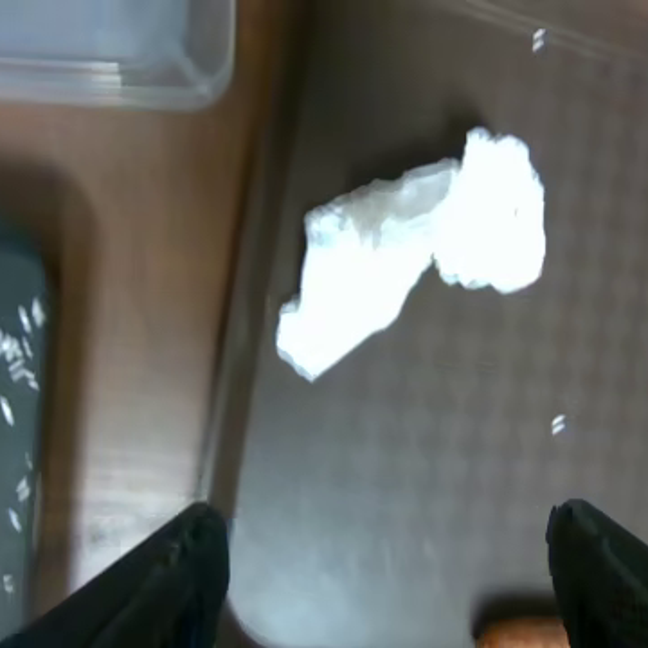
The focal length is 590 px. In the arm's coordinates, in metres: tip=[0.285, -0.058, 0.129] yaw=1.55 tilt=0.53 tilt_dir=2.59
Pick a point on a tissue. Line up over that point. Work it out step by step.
Tissue: at (416, 251)
Going straight down, the gripper lands at: (281, 409)
Offset right in the picture ≈ 0.043 m
Offset up in the picture ≈ 0.060 m
Picture right, in the arm's axes = (cos(yaw), sin(yaw)) = (cos(1.55), sin(1.55)) = (0.021, 1.000)
Picture up, in the arm's axes = (-sin(yaw), cos(yaw)) = (-1.000, 0.021)
Move = offset right × picture right + offset up × picture up = 0.043 × (0.021, 1.000) + 0.060 × (-1.000, 0.021) = (-0.059, 0.044) m
Goal = tip + move = (0.285, -0.058) + (-0.059, 0.044) = (0.226, -0.014) m
Distance to move = √((-0.059)² + 0.044²) = 0.074 m
Lined up before moving (within 0.02 m)? 0.074 ≥ 0.02, so no
